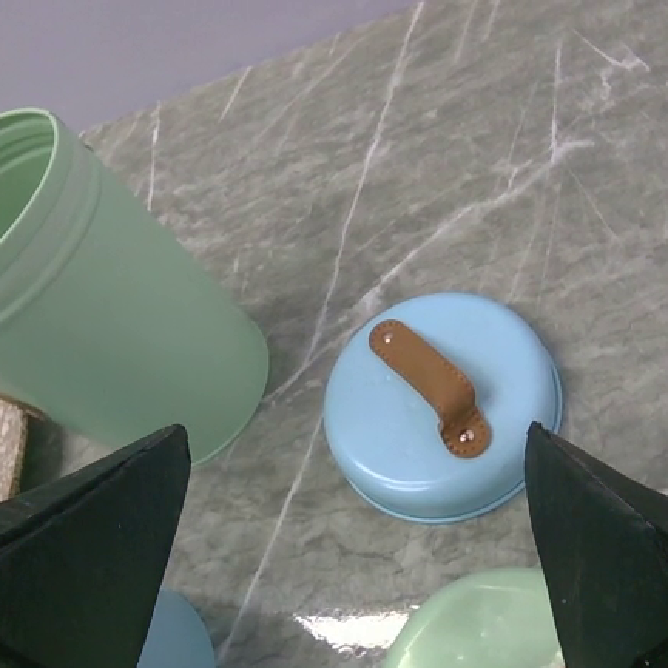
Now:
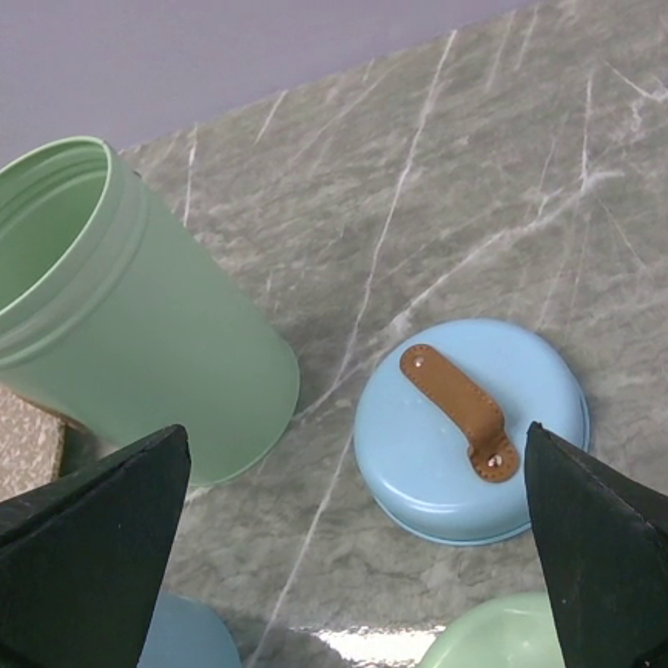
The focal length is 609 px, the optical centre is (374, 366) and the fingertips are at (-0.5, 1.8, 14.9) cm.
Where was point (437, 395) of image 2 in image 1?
[407, 371]
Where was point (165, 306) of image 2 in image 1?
[122, 285]
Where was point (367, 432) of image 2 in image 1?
[338, 412]
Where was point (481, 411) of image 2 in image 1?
[451, 386]
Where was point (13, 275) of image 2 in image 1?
out of view
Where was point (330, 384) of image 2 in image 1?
[300, 364]
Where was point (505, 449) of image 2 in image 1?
[476, 424]
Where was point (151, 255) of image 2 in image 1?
[105, 231]
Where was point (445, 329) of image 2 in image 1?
[415, 304]
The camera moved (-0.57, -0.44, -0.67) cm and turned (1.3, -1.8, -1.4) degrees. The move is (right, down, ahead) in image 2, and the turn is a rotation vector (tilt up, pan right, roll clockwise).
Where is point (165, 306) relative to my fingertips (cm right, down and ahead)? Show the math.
Match in image 1: (122, 285)
Lens distortion: small, but the parallax is too slight for a reliable depth
Depth by eye ≈ 25.4 cm
Right of the camera = (x − centre x) × depth ÷ focal length = (165 − 374) × 25.4 ÷ 609 = -8.7 cm
Down from the camera = (y − centre y) × depth ÷ focal length = (306 − 366) × 25.4 ÷ 609 = -2.5 cm
Offset = (right, down, depth) − fingertips = (-8.7, -2.5, 25.4) − (-0.5, 1.8, 14.9) = (-8.2, -4.3, 10.5) cm
Is that point where the fingertips would close? no
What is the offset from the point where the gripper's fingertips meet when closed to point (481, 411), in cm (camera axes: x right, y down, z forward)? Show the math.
Match in image 1: (451, 386)
Lens distortion: small
Corrected for the turn = (451, 386) rotated by (-1.3, 1.8, 1.4) degrees = (470, 402)
Parallax in x = 470 − 481 = -11 px
Pixels from centre = 470 − 374 = 96 px
Depth = (focal length × move right − pixels from centre × move ahead) ÷ parallax = (609 × (-0.57) − 96 × (-0.67)) ÷ (-11) = (-347.13 − (-64.32)) ÷ (-11) = -282.81 ÷ (-11) = 25.7 cm
Right of the camera = (x − centre x) × depth ÷ focal length = (481 − 374) × 25.7 ÷ 609 = 4.5 cm
Down from the camera = (y − centre y) × depth ÷ focal length = (411 − 366) × 25.7 ÷ 609 = 1.9 cm
Offset = (right, down, depth) − fingertips = (4.5, 1.9, 25.7) − (-0.5, 1.8, 14.9) = (5.0, 0.1, 10.8) cm
Is that point where the fingertips would close? no
